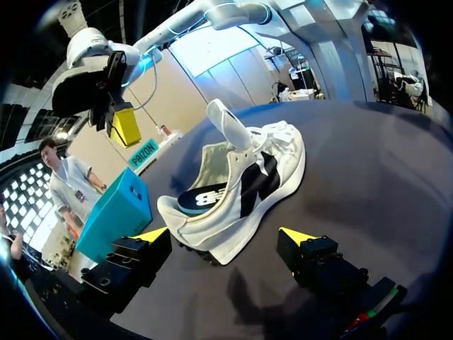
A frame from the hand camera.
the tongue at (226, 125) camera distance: 16.0 centimetres
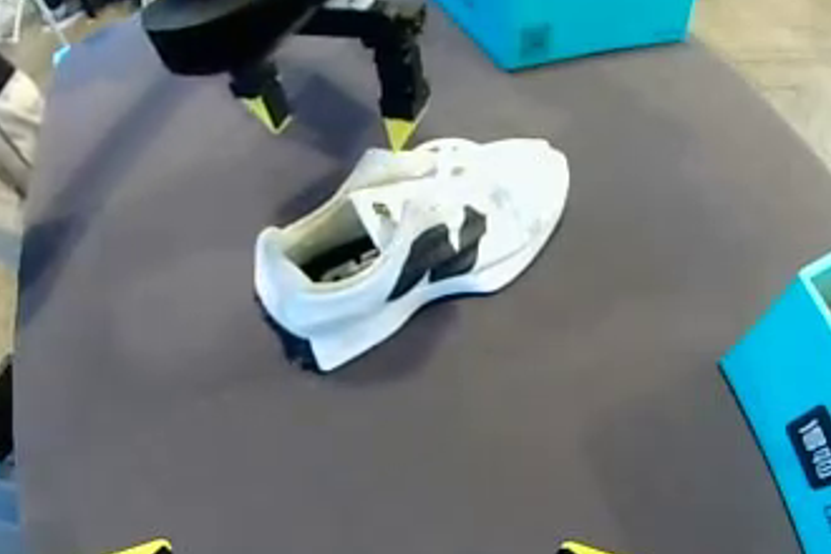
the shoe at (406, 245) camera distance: 36.7 centimetres
